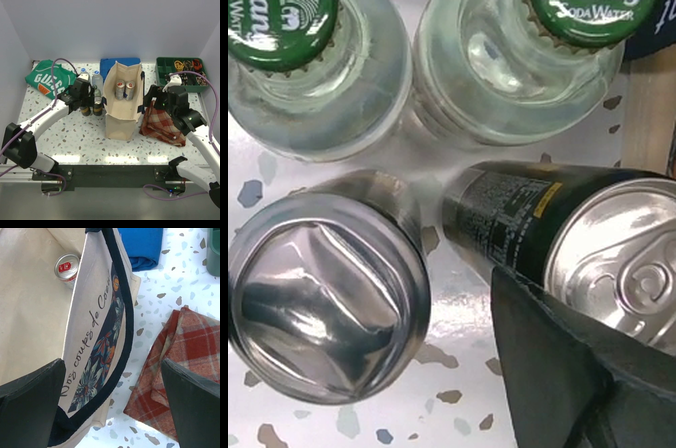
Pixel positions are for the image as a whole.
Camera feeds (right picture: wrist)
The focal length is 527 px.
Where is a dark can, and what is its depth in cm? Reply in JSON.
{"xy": [640, 265], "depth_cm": 12.8}
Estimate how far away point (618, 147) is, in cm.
27.6
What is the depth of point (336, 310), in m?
0.13
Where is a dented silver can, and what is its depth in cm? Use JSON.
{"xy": [327, 306], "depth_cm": 12.6}
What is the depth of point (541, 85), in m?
0.14
